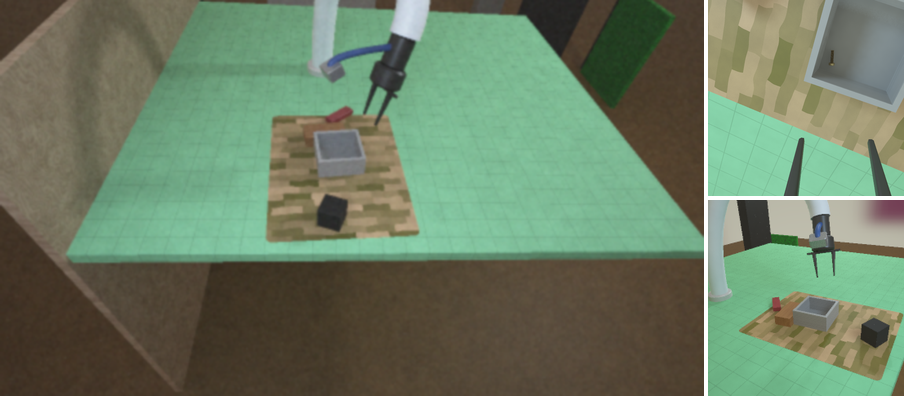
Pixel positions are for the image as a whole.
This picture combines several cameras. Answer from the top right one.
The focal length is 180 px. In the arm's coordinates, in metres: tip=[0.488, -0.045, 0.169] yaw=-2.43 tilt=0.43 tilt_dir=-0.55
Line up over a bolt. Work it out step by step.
Bolt: pixel (831, 58)
Spot straight below the gripper: (844, 89)
Error right in the picture ≈ -0.017 m
Error up in the picture ≈ 0.043 m
Picture right, in the arm's axes = (cos(yaw), sin(yaw)) = (cos(-2.43), sin(-2.43)) = (-0.757, -0.653)
Picture up, in the arm's axes = (-sin(yaw), cos(yaw)) = (0.653, -0.757)
Move = error right × picture right + error up × picture up = -0.017 × (-0.757, -0.653) + 0.043 × (0.653, -0.757) = (0.041, -0.021) m
Goal = tip + move = (0.488, -0.045) + (0.041, -0.021) = (0.529, -0.066) m
Distance to move = √(0.041² + (-0.021)²) = 0.046 m
Lined up before moving (within 0.02 m)? 0.046 ≥ 0.02, so no
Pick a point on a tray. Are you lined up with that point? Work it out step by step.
Tray: pixel (873, 47)
Spot straight below the gripper: (844, 89)
Error right in the picture ≈ 0.032 m
Error up in the picture ≈ 0.057 m
Picture right, in the arm's axes = (cos(yaw), sin(yaw)) = (cos(-2.43), sin(-2.43)) = (-0.757, -0.653)
Picture up, in the arm's axes = (-sin(yaw), cos(yaw)) = (0.653, -0.757)
Move = error right × picture right + error up × picture up = 0.032 × (-0.757, -0.653) + 0.057 × (0.653, -0.757) = (0.013, -0.064) m
Goal = tip + move = (0.488, -0.045) + (0.013, -0.064) = (0.501, -0.109) m
Distance to move = √(0.013² + (-0.064)²) = 0.065 m
Lined up (within 0.02 m)? 0.065 ≥ 0.02, so no
